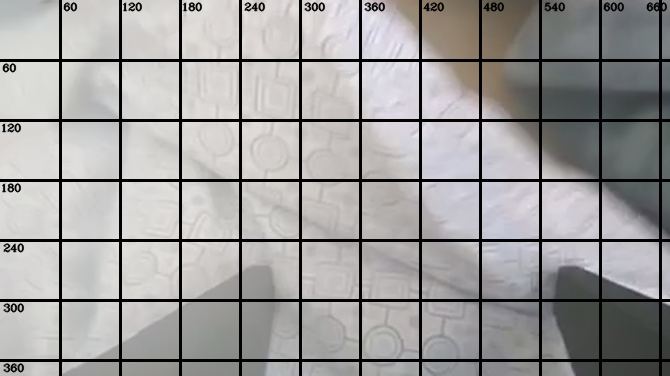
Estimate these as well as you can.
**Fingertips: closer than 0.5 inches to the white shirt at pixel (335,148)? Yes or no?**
no

